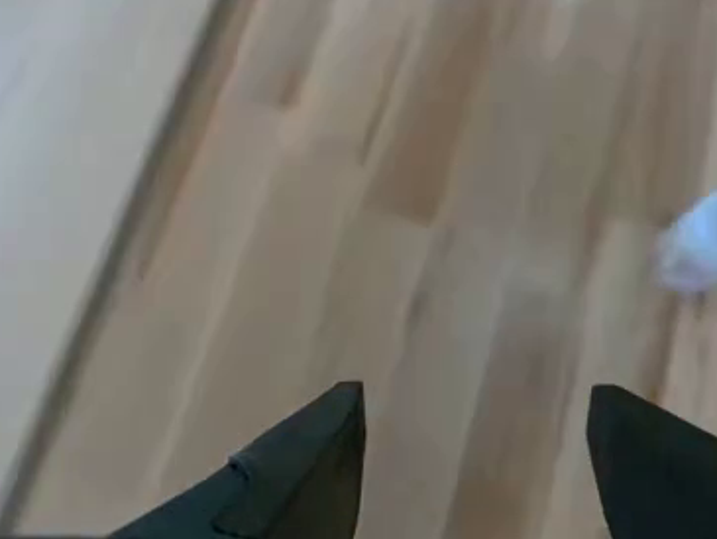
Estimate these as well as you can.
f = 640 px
- quick check: point (551,412) or point (277,183) closer to cam?
- point (551,412)
- How far does point (529,227) sit from point (277,183)?
- ~134 millimeters
- Depth estimate for point (46,457), please.
- ~314 millimeters
- Give the depth of point (533,520) relative to the camera.
- ~282 millimeters
- Is point (150,309) nearer than 490 millimeters to the camera or not? (yes/no)
- yes
- Tell me how far into the scene point (529,227) sits, measured from the camera.
- ~324 millimeters
- I want to know how far point (527,447) is from the camera.
- ~292 millimeters
